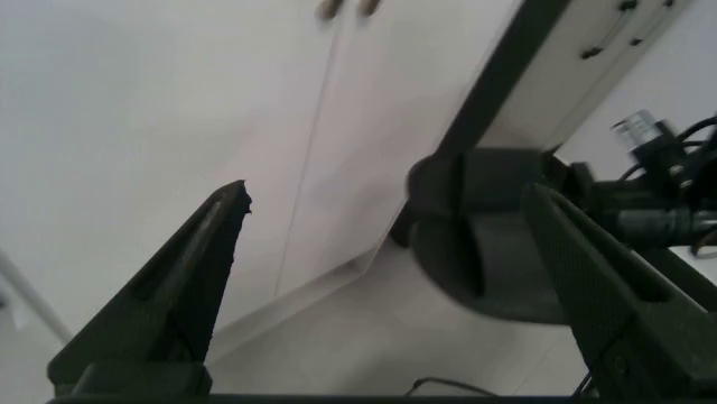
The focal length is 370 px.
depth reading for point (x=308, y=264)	16.4 inches
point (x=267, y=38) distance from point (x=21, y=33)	4.2 inches
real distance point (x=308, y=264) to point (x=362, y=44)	9.7 inches
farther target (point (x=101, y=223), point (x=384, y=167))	point (x=384, y=167)
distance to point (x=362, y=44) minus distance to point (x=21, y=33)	4.9 inches
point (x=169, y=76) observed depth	7.0 inches
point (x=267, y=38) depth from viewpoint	8.0 inches
